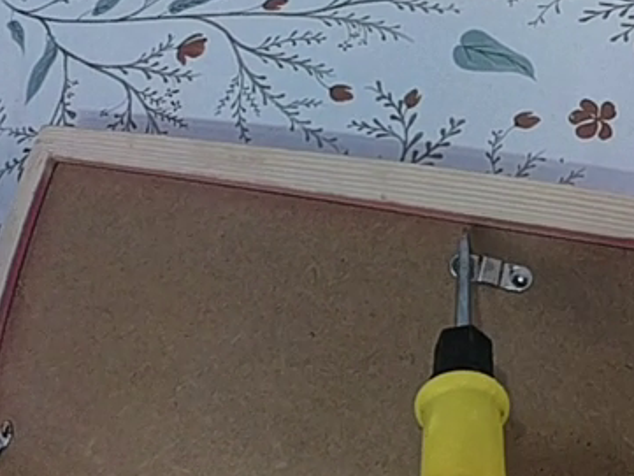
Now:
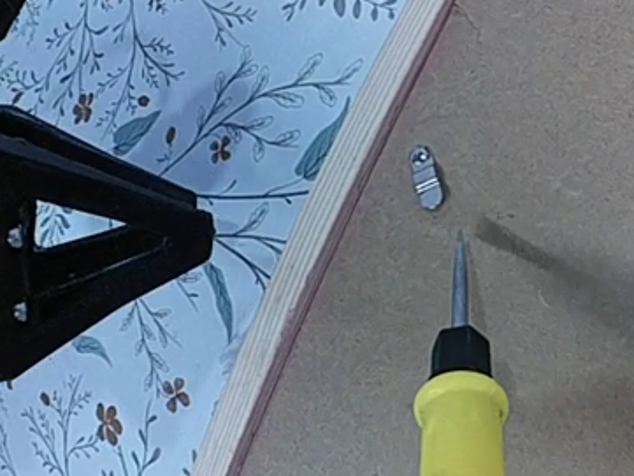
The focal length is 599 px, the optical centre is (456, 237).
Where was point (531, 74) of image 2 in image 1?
[64, 350]
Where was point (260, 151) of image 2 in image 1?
out of view
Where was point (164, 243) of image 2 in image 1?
moved
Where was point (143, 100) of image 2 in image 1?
out of view
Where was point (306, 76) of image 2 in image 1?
out of view
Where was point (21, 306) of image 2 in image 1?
out of view
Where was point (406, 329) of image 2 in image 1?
out of view
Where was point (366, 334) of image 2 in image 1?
out of view
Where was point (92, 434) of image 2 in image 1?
out of view
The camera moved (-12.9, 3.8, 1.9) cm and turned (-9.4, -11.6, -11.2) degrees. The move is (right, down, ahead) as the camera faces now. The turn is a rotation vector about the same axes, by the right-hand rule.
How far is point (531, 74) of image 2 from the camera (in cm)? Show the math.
Same point in image 1: (64, 350)
Lens distortion: too large to triangulate
Estimated depth: about 19.1 cm
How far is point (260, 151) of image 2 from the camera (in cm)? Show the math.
Same point in image 1: out of view, so can't triangulate
Estimated depth: about 23.0 cm
